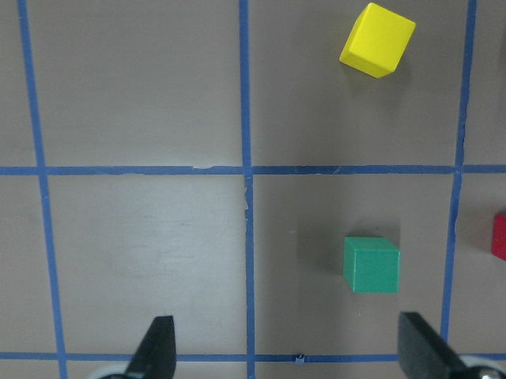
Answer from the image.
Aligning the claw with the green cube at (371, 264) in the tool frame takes 10.8 centimeters right and 4.6 centimeters down.
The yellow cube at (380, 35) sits 34.9 centimeters from the camera.
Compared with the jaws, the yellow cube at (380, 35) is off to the right.
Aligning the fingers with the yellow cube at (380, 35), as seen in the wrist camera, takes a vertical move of 18.4 centimeters up.
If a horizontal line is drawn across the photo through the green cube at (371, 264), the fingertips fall below it.
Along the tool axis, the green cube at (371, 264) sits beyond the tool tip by 22.2 centimeters.
